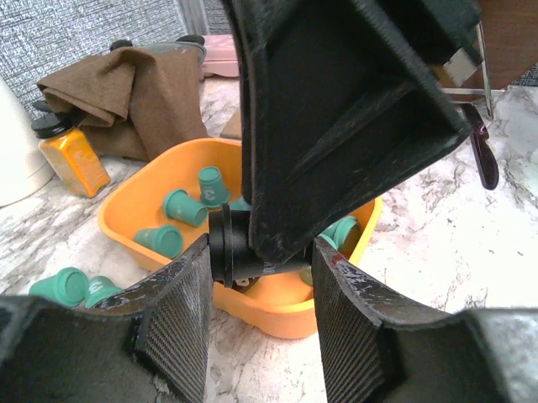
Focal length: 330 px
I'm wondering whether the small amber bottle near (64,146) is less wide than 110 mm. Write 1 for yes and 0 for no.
1
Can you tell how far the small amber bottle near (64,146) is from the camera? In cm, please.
38.8 cm
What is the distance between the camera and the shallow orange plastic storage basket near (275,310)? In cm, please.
20.9 cm
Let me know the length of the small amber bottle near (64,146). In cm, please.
11.0 cm
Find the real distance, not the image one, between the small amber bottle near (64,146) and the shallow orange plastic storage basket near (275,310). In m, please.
0.334 m
